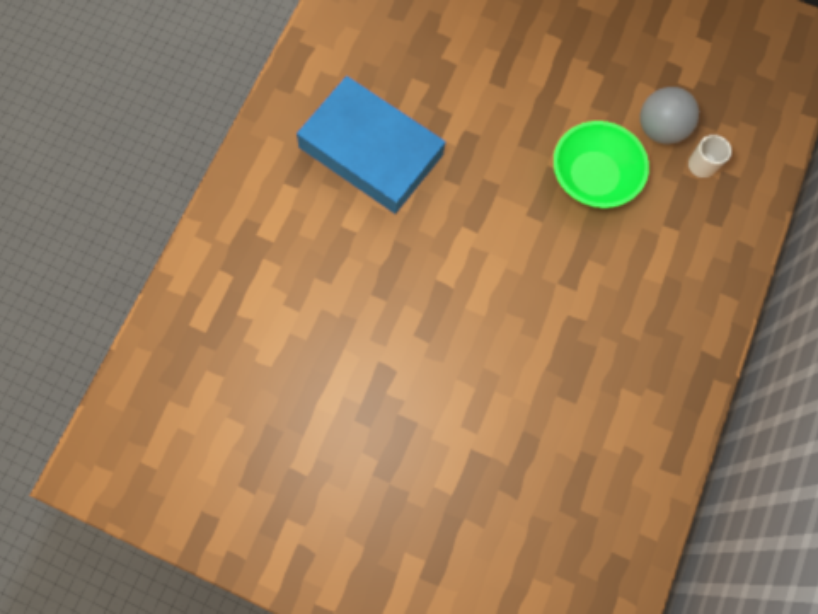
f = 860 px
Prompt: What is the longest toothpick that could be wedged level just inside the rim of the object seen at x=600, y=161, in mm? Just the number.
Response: 103

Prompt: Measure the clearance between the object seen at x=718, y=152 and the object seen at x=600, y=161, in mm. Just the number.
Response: 58

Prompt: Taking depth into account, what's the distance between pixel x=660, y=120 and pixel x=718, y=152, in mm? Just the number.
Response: 91

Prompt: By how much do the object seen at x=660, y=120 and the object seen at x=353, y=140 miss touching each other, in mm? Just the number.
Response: 237

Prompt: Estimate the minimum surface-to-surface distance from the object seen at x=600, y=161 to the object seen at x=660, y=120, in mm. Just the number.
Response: 16

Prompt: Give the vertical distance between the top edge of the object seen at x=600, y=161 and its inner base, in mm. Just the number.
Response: 27

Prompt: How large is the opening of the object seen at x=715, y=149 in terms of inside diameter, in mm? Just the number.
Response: 33

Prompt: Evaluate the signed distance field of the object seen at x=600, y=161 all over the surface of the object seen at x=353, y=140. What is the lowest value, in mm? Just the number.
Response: 129

